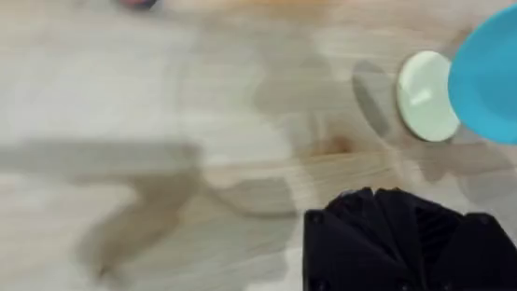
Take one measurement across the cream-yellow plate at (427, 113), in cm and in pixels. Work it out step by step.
Physical size ≈ 11.1 cm
Opposite edges: (419, 53), (433, 141)
Apparent size = √((433 - 419)² + (141 - 53)²) = 89 px
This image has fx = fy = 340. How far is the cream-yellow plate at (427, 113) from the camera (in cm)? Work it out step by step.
Depth = focal length × physical size / apparent size = 340 × 11.1 / 89 = 42.4 cm
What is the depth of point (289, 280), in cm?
34.4
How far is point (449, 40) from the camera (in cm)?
45.8
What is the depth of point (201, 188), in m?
0.306
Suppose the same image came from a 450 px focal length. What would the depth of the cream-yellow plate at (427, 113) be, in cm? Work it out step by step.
Depth = focal length × physical size / apparent size = 450 × 11.1 / 89 = 56.1 cm
